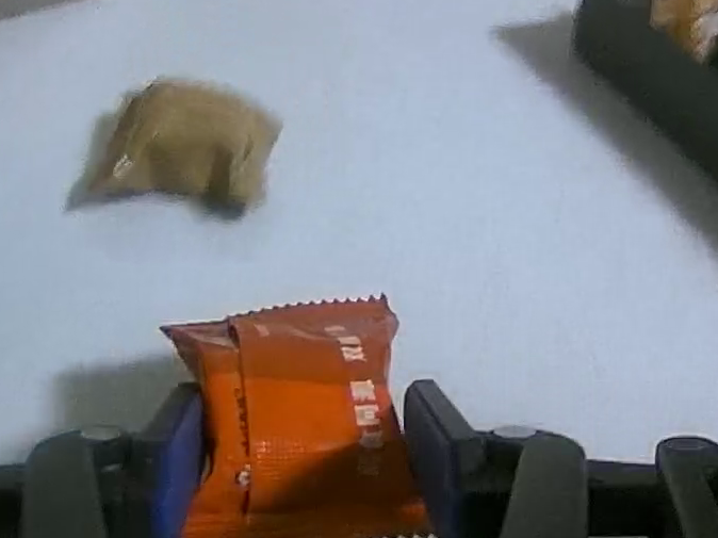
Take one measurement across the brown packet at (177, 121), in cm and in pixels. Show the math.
True span ≈ 4.3 cm
Opposite edges: (173, 198), (180, 79)
Apparent span = √((180 - 173)² + (198 - 79)²) = 119 px
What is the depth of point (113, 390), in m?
0.213
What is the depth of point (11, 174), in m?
0.289
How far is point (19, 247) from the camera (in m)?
0.258
